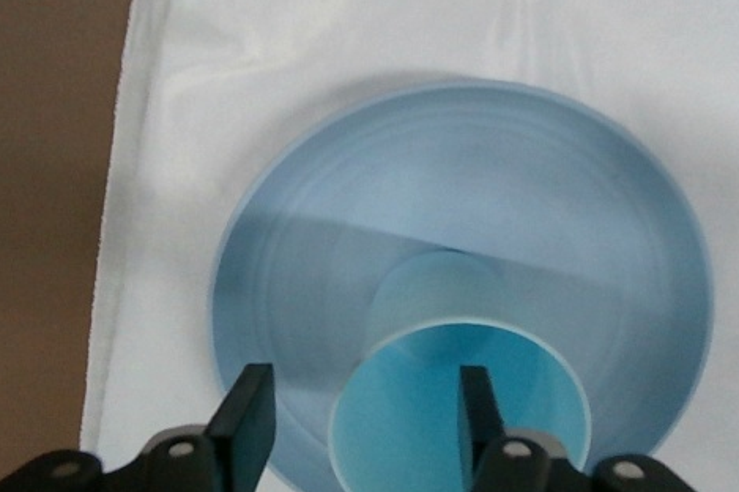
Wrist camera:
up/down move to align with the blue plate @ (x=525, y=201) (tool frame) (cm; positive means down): -5.0
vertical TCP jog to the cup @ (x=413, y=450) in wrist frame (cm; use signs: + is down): +3.2
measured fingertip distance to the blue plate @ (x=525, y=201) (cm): 11.6
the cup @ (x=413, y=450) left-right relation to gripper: right
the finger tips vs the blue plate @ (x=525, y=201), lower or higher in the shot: lower
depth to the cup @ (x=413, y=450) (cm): 21.1
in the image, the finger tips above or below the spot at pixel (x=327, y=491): above
